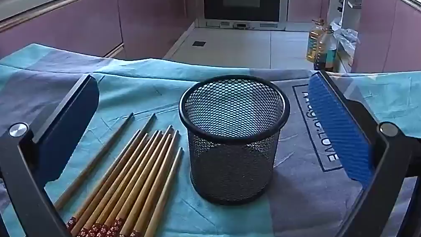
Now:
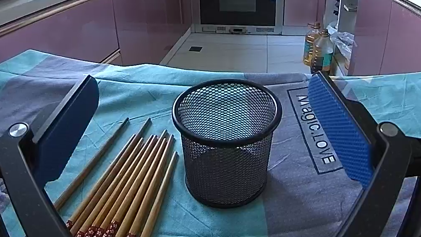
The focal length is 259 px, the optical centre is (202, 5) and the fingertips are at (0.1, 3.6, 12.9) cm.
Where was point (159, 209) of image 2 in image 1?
[164, 206]
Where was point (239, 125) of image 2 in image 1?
[246, 121]
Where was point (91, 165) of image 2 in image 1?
[95, 161]
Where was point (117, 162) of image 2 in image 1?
[122, 158]
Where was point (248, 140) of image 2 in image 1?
[256, 137]
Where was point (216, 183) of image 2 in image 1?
[222, 180]
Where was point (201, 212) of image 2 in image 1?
[206, 209]
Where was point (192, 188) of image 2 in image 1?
[197, 184]
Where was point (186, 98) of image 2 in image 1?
[193, 93]
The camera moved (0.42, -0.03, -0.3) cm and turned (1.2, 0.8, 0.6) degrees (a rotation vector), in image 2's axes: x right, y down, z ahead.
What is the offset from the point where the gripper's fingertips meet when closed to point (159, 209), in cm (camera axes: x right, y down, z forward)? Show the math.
Same point in image 1: (164, 206)
Lens distortion: too large to triangulate
Depth ≈ 18.0 cm
Right of the camera ≈ -4.0 cm
Down from the camera ≈ 18.7 cm
Offset = (right, down, depth) - fingertips = (-4.0, 18.7, 18.0) - (0.1, 3.6, 12.9) = (-4.1, 15.1, 5.1) cm
Would closing now pinch that exact spot? no
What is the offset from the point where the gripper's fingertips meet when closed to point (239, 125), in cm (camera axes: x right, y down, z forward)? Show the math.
Same point in image 1: (246, 121)
Lens distortion: too large to triangulate
Depth ≈ 21.0 cm
Right of the camera ≈ 3.3 cm
Down from the camera ≈ 10.6 cm
Offset = (right, down, depth) - fingertips = (3.3, 10.6, 21.0) - (0.1, 3.6, 12.9) = (3.2, 7.0, 8.1) cm
Would closing now pinch that exact spot? no
